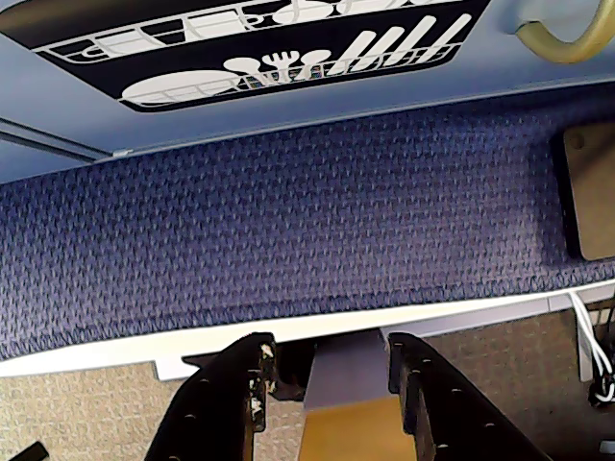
The range from the camera to the dishwasher door decal near (280, 43) is 17.3 centimetres.
The spot at (104, 17) lies at roughly 14.3 centimetres from the camera.
Measured in 3D, the distance from the dishwasher door decal near (280, 43) to the spot at (560, 36) is 8.8 centimetres.
